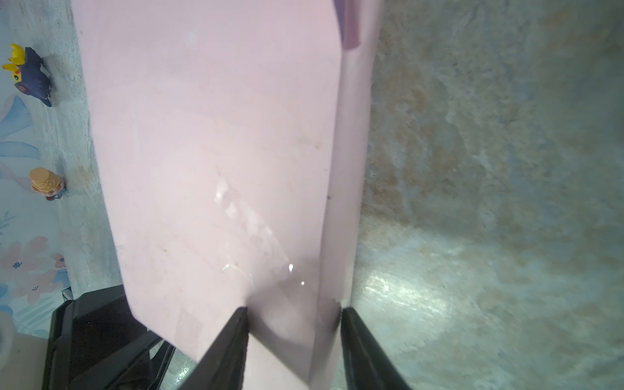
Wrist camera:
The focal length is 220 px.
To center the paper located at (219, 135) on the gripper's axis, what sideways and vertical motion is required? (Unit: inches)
Left: 1.0in, up: 2.8in.
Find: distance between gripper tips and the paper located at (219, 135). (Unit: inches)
3.0in.
